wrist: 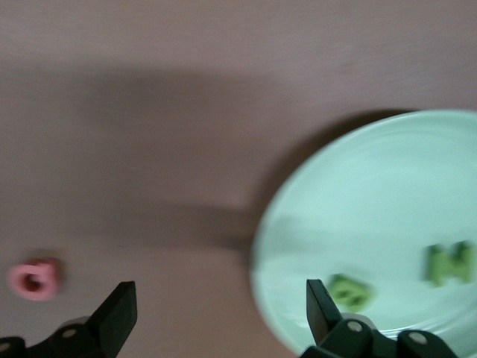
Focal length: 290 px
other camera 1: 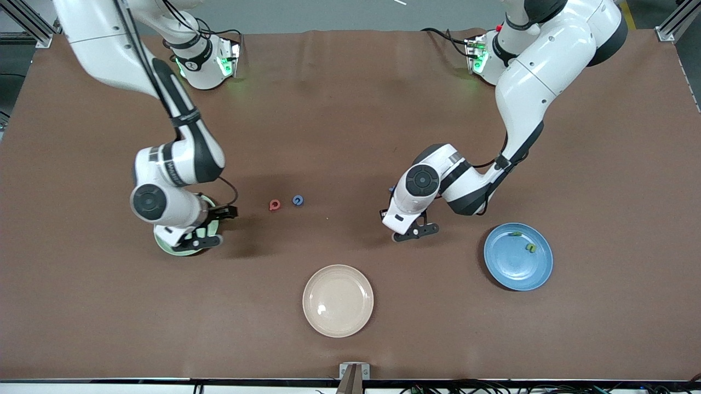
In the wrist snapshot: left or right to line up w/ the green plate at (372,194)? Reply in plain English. Easy: right.
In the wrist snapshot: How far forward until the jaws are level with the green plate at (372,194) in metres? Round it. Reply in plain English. Something like 0.03 m.
